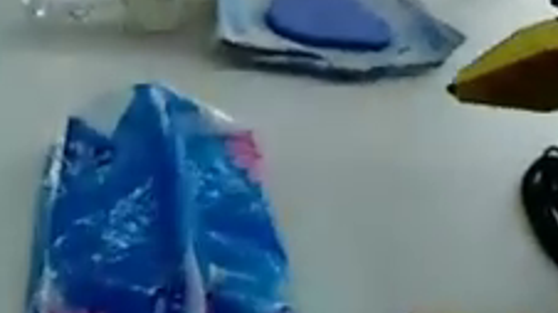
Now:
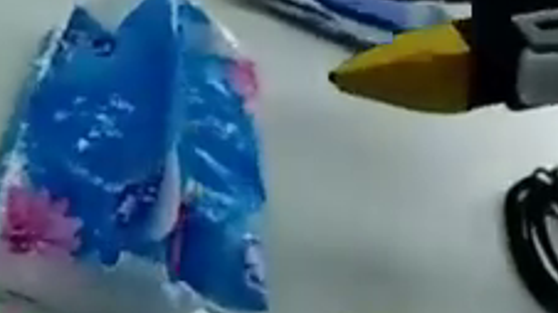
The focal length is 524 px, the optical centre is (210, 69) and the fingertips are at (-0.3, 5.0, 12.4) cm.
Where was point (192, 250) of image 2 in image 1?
out of view
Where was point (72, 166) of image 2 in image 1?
[103, 279]
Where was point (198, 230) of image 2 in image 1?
out of view
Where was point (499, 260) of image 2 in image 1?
[525, 244]
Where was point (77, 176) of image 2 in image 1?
[109, 287]
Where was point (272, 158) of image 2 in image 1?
[285, 221]
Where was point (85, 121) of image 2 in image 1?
[105, 233]
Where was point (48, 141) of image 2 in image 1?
[74, 260]
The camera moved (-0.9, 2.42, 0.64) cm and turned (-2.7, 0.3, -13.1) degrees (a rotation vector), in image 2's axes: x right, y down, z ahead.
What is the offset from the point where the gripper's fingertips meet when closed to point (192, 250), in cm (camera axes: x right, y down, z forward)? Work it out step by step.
In image 1: out of view, so can't triangulate
Depth ≈ 17.0 cm
Right of the camera ≈ -0.6 cm
Down from the camera ≈ 6.1 cm
From the fingertips = (right, down, depth) − fingertips = (-0.6, 6.1, 17.0) − (-0.3, 5.0, 12.4) = (-0.3, 1.1, 4.6) cm
Between the fingers? no
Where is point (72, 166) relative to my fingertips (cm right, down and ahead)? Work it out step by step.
In image 1: (103, 279)
Lens distortion: too large to triangulate
Depth ≈ 17.4 cm
Right of the camera ≈ -4.8 cm
Down from the camera ≈ 3.3 cm
From the fingertips = (right, down, depth) − fingertips = (-4.8, 3.3, 17.4) − (-0.3, 5.0, 12.4) = (-4.5, -1.7, 5.0) cm
Between the fingers? no
